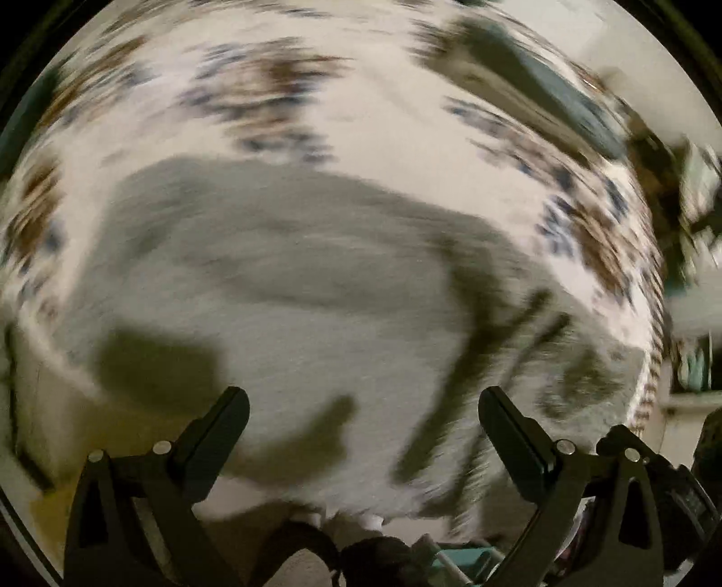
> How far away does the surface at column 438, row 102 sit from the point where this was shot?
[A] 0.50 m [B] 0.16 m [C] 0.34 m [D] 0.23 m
[D] 0.23 m
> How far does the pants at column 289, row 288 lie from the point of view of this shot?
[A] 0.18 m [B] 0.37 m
[A] 0.18 m
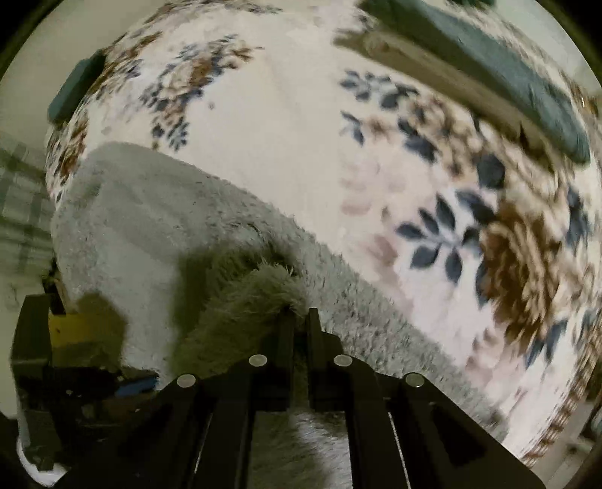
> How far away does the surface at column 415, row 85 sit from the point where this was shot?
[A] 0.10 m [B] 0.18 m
[B] 0.18 m
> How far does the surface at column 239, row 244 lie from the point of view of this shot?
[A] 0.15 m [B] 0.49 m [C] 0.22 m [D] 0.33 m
[A] 0.15 m
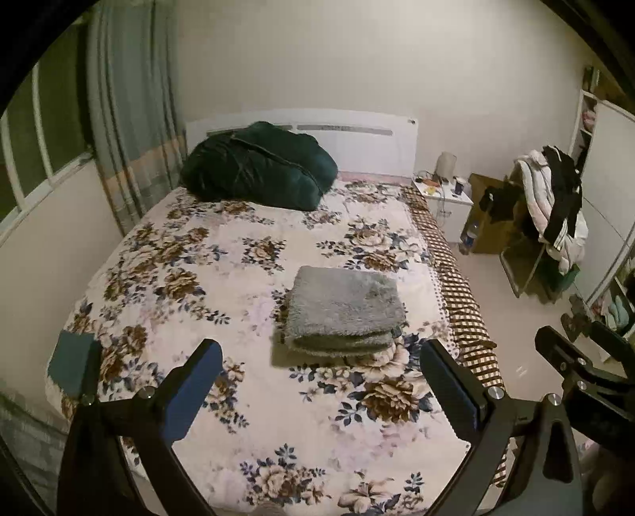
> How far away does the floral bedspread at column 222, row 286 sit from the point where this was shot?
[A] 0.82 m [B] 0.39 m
[A] 0.82 m
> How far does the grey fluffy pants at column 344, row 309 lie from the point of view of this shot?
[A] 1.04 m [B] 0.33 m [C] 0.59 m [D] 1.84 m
[C] 0.59 m
